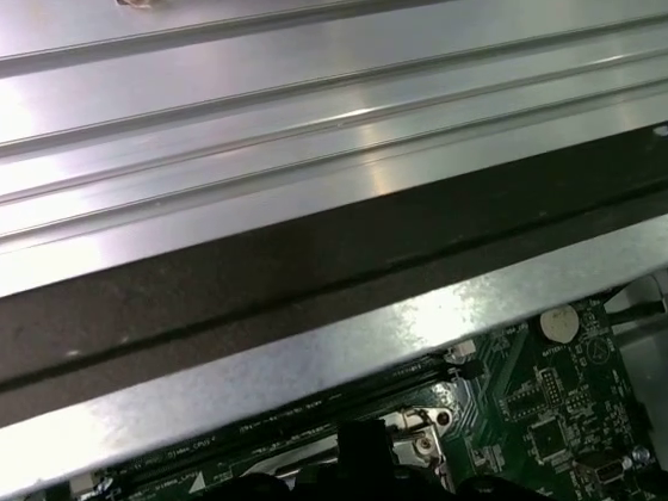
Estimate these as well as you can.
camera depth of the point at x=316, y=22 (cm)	24.9
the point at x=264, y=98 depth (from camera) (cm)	23.8
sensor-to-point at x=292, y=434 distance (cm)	19.1
